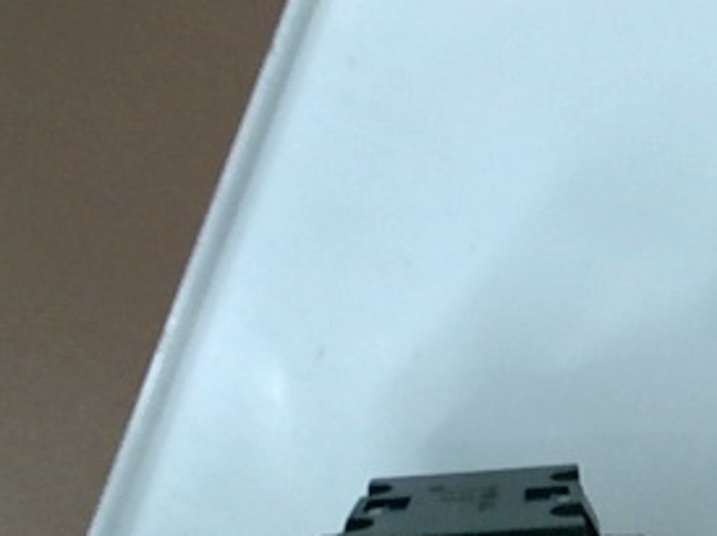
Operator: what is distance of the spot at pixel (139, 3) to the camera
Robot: Around 32.8 centimeters.
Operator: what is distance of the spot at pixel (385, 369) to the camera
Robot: Around 28.8 centimeters.
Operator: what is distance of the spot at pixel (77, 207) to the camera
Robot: Around 34.2 centimeters.
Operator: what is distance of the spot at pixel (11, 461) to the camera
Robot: Around 36.1 centimeters.
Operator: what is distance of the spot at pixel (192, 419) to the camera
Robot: Around 31.7 centimeters.
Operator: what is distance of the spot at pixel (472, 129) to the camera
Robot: Around 27.5 centimeters.
